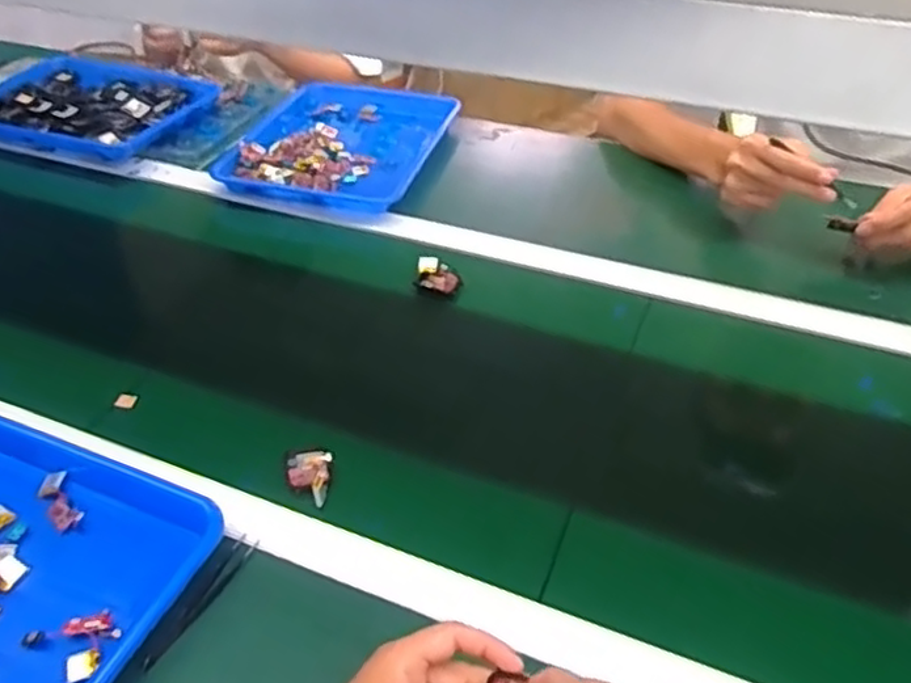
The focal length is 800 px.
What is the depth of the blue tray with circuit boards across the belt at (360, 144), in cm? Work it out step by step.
Opposite edges: (209, 171), (457, 104)
Actual size ≈ 35.5 cm
Size in pixels = √((457 - 209)² + (171 - 104)²) = 257 px
Depth = focal length · actual size / size in pixels = 800 · 35.5 / 257 = 110.5 cm
